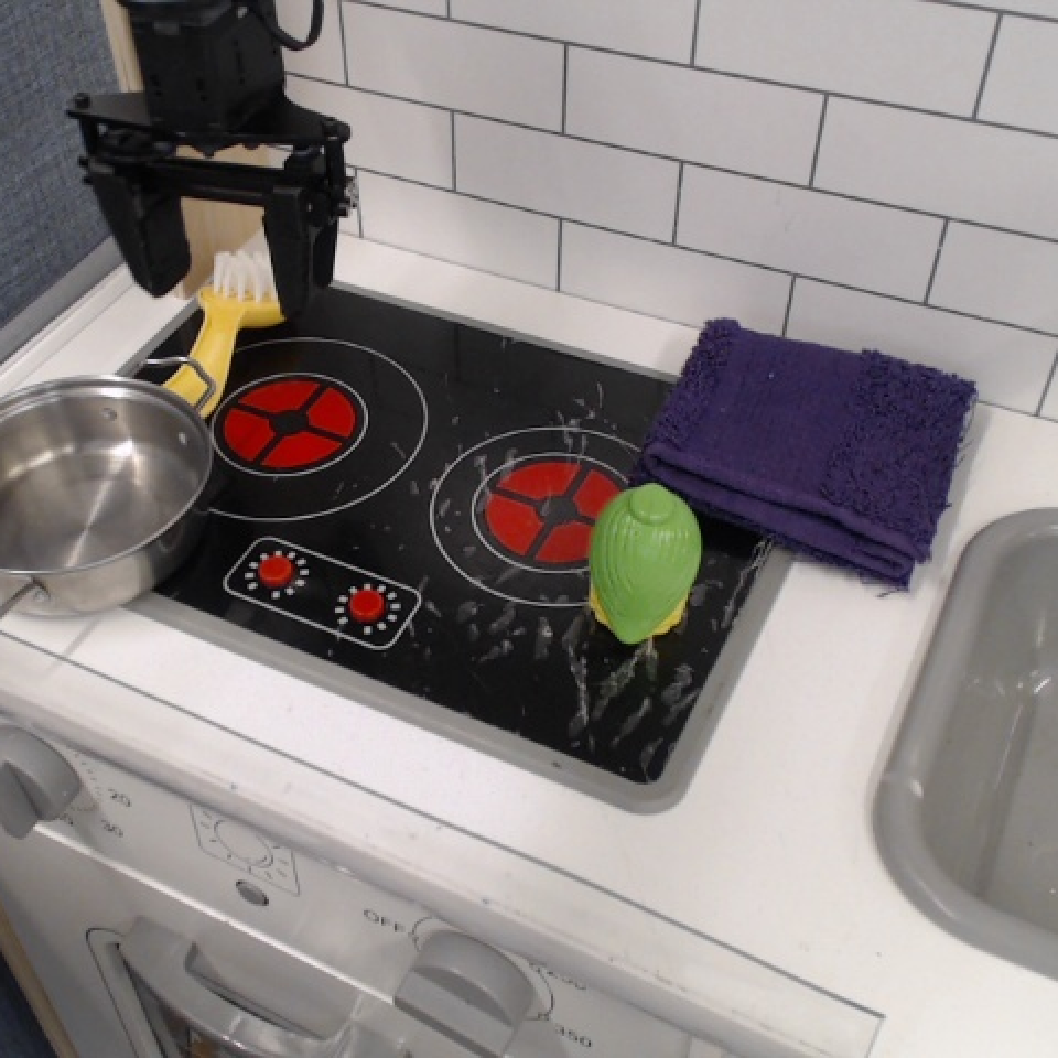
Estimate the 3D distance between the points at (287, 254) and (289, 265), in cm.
0.4
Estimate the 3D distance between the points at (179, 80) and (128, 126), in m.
0.030
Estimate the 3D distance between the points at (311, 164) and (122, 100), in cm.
7.6
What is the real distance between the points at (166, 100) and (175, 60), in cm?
1.5
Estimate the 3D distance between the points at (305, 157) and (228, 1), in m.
0.054
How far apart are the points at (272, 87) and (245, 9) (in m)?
0.031
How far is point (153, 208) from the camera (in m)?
0.480
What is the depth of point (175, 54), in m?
0.418
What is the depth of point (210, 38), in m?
0.412
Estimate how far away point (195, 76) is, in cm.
42.0
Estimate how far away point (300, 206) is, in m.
0.435
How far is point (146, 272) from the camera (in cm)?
47.6
